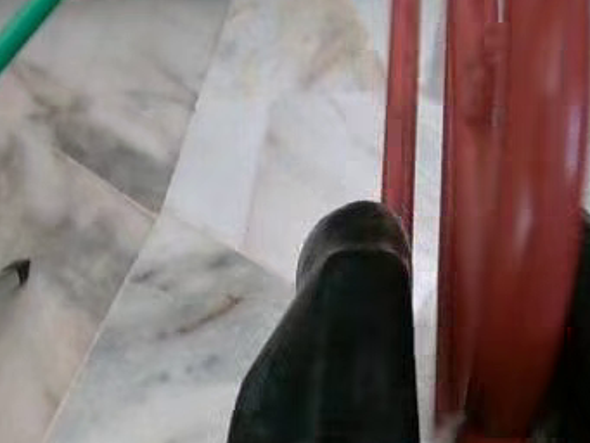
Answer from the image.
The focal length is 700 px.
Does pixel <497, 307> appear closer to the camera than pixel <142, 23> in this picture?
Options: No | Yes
Yes
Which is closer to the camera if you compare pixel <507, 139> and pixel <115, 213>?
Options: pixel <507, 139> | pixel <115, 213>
pixel <507, 139>
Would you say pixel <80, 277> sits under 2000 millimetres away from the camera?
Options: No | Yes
Yes
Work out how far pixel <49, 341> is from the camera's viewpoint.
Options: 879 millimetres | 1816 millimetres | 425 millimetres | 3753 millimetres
879 millimetres
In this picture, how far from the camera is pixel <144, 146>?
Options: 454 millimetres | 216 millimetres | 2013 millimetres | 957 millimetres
957 millimetres
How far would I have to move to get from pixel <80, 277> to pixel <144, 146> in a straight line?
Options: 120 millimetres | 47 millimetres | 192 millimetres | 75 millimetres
192 millimetres
